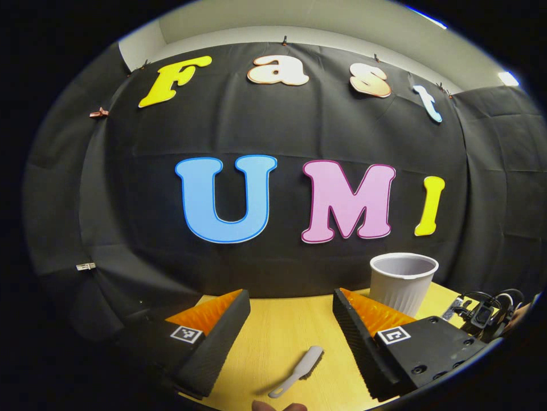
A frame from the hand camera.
Q: How far away does the surface at (183, 210) sit from the point where this was shot?
A: 54.5 centimeters
Q: Based on this photo, what's the distance between the surface at (368, 233) and the surface at (272, 165)?
A: 42.4 centimeters
Q: Identify whichever of the surface at (343, 325) and the surface at (169, 266) lies farther from the camera.
A: the surface at (169, 266)
Q: Tell me the distance from the viewpoint to the surface at (272, 165).
A: 53.1 centimeters
Q: what depth is the surface at (165, 208) at
A: 54.5 centimeters
